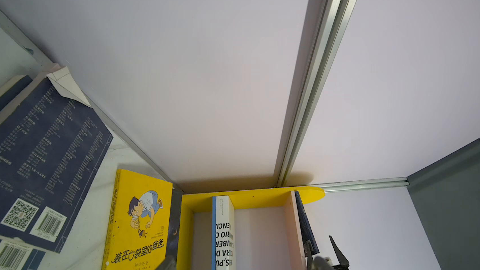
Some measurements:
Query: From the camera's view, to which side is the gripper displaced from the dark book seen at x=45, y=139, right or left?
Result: Right
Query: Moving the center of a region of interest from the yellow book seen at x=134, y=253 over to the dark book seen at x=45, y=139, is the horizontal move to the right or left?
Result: Left
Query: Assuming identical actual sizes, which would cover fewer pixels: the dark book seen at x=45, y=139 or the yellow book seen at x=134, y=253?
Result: The yellow book
